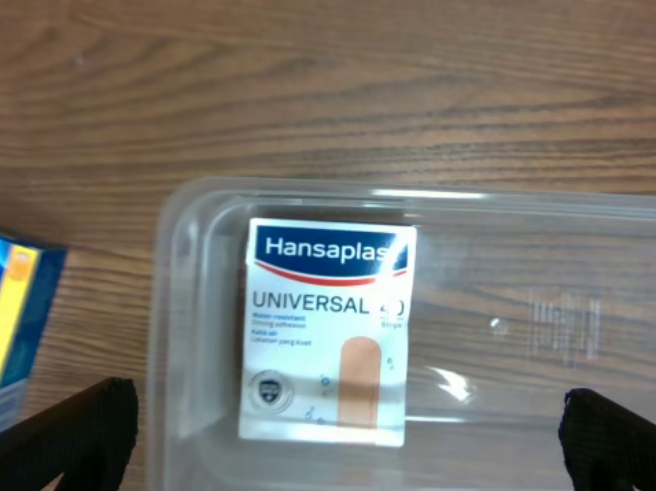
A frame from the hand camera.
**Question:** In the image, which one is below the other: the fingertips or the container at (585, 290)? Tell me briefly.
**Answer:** In the image, the fingertips are below the container at (585, 290).

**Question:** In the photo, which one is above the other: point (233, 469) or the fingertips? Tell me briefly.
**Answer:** The fingertips appear above point (233, 469) in the photo.

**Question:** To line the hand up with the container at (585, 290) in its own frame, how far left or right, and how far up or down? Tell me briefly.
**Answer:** It's 14.0cm right and 6.5cm down.

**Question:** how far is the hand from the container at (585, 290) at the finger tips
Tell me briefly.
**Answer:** The container at (585, 290) sits 21.7cm from the gripper's fingertips.

